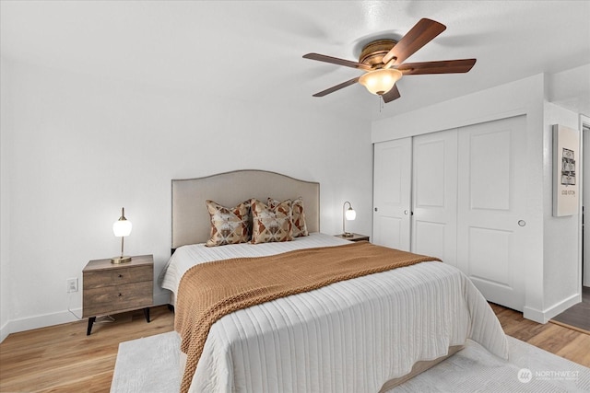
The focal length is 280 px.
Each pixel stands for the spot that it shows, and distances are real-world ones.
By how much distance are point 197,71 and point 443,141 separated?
9.83 ft

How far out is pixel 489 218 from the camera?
309 centimetres

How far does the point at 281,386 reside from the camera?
1228 millimetres

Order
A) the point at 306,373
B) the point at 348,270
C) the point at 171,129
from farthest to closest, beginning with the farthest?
the point at 171,129
the point at 348,270
the point at 306,373

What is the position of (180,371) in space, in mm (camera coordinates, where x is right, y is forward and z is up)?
(-687, 1671, -1049)

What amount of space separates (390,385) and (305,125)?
3.10 metres

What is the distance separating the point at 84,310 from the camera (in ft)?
7.63

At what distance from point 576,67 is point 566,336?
239 cm

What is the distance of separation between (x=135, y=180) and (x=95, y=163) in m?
0.37

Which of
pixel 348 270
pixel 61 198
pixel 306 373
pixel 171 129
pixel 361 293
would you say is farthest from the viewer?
pixel 171 129

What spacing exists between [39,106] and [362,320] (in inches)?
126

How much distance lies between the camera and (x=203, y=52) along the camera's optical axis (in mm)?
2264

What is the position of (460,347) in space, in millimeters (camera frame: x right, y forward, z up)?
(1265, 2133, -1155)

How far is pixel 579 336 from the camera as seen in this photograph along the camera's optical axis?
7.88 ft

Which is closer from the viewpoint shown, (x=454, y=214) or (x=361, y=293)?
(x=361, y=293)

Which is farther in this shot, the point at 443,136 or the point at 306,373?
the point at 443,136

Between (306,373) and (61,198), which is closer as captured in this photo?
(306,373)

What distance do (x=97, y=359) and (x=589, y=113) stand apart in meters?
5.24

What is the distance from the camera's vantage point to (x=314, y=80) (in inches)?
112

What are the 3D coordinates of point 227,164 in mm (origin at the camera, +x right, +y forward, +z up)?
(-814, 3352, 387)

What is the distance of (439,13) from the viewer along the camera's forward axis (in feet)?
5.72

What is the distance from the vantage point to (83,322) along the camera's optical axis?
2633mm

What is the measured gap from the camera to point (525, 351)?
2.16m
